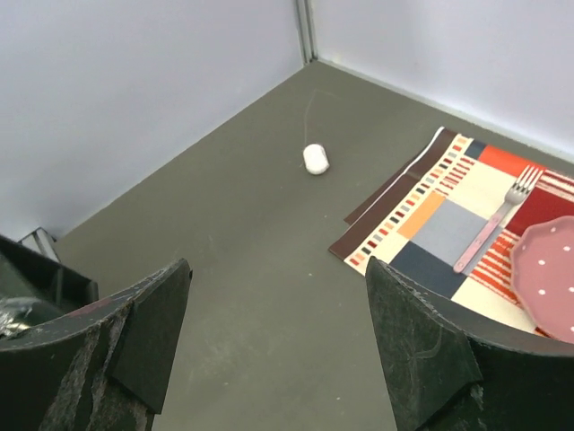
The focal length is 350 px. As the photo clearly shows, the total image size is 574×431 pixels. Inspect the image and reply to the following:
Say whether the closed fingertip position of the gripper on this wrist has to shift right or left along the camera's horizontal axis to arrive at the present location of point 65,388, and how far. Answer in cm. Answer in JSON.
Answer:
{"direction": "left", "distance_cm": 3.7}

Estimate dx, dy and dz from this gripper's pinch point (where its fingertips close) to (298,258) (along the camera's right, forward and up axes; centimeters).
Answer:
(2.1, 38.8, -4.0)

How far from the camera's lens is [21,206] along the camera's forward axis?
63.7 cm

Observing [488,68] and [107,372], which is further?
[488,68]

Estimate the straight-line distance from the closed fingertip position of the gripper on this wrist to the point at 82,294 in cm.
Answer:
16.1

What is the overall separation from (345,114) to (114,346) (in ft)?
2.294

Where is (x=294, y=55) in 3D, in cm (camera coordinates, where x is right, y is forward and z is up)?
(1.9, 87.0, 40.5)

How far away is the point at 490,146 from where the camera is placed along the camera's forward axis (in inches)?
22.82

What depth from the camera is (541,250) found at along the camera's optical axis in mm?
464

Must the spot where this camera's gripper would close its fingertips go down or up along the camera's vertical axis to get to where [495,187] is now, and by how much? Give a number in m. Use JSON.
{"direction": "up", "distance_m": 0.069}

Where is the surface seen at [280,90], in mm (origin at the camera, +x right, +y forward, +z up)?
(-15, 810, 295)

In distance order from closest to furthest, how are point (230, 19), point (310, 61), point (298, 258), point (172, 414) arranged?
point (172, 414), point (298, 258), point (230, 19), point (310, 61)

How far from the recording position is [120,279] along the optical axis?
57.5cm

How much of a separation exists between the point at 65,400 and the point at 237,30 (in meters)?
0.795

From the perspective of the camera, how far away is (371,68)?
0.782 meters

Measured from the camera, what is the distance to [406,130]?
0.658 m

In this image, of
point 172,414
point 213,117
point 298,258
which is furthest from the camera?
point 213,117

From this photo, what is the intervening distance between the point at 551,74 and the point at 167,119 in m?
0.684

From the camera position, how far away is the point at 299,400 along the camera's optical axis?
0.421 meters

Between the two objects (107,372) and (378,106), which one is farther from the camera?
(378,106)

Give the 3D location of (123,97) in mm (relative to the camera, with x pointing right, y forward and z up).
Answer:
(-305, 651, 226)

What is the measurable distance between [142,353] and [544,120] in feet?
2.286

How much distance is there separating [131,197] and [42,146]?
168 millimetres

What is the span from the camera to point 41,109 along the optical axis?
57.6cm

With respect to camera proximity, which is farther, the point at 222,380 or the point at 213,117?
the point at 213,117

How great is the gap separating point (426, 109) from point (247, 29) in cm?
41.0

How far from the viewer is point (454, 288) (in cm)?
46.4
